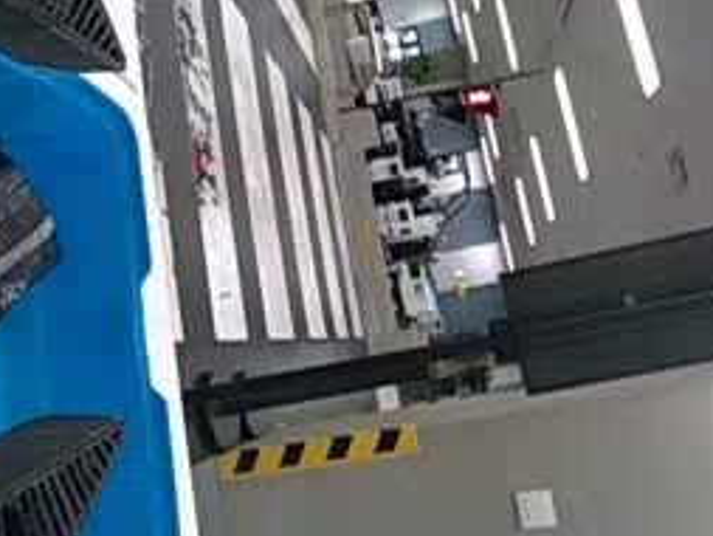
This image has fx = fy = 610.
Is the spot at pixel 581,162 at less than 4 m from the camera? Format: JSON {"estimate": false}
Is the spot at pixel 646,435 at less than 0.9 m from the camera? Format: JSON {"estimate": false}
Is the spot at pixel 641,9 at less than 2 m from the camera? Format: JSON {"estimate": false}
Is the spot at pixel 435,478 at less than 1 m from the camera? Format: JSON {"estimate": false}
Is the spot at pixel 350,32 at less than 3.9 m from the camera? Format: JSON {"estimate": false}
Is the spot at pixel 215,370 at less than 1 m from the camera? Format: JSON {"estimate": false}
